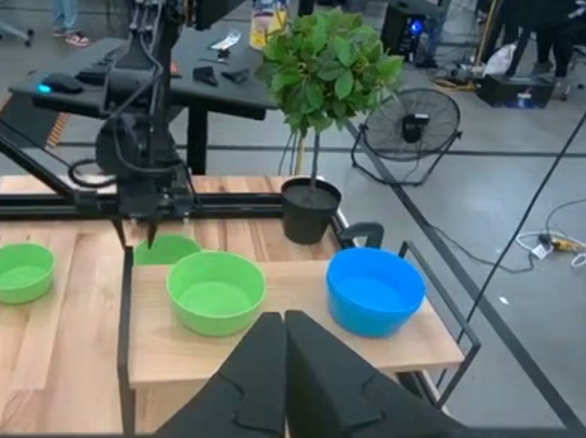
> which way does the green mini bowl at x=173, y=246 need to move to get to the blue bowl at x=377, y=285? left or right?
Right
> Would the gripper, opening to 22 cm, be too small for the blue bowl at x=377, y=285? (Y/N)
N
